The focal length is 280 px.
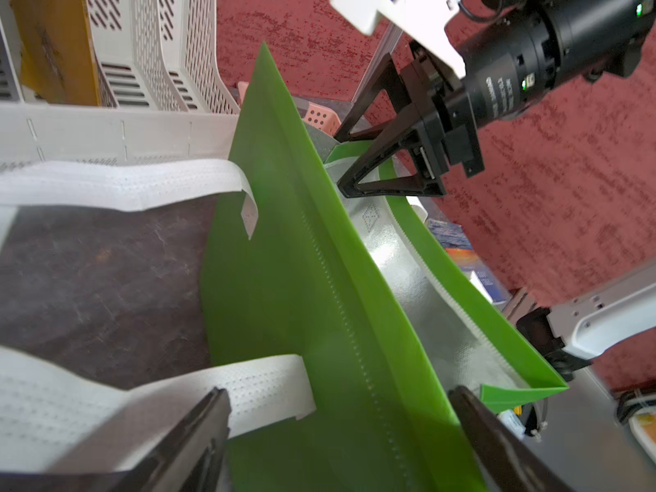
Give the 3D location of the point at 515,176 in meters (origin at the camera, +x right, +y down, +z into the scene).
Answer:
(0.464, -0.162, 0.664)

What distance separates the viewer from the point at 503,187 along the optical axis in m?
0.687

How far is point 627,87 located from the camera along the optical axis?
497 millimetres

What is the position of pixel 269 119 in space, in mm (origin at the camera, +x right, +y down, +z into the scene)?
(-35, -70, 165)

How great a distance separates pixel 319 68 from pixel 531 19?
69.9cm

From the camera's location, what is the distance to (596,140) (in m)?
0.543

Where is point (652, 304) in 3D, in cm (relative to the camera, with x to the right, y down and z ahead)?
(36.1, 6.1, 29.2)

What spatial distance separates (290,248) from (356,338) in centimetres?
6.1

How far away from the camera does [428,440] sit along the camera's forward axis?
8.2 centimetres

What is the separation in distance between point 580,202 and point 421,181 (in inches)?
23.95

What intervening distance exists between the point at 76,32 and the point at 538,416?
31.47 inches

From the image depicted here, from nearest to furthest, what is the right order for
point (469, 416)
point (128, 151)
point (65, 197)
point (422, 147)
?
point (469, 416) → point (65, 197) → point (422, 147) → point (128, 151)

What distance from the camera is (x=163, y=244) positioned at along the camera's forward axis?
366 millimetres

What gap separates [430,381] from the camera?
0.083 metres

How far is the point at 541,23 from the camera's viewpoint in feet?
0.541

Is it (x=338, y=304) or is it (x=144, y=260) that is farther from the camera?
(x=144, y=260)

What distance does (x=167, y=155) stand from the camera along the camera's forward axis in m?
0.422

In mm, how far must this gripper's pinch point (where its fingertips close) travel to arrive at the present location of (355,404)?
15

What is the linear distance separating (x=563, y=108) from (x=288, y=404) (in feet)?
2.516

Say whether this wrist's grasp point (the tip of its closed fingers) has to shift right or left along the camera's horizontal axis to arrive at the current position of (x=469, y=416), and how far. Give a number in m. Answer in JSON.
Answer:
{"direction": "right", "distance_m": 0.037}

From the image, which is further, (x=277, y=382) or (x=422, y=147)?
(x=422, y=147)

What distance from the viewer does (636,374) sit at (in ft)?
1.909

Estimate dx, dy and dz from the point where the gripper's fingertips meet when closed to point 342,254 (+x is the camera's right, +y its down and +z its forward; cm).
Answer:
(0.2, -4.7, 1.8)

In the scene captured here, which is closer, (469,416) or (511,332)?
(469,416)

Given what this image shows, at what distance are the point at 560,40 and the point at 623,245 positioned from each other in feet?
2.044

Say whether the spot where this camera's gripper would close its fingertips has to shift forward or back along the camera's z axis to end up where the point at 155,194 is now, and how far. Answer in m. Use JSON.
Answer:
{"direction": "forward", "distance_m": 0.042}

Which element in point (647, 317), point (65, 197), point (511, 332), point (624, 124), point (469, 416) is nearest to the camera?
point (469, 416)
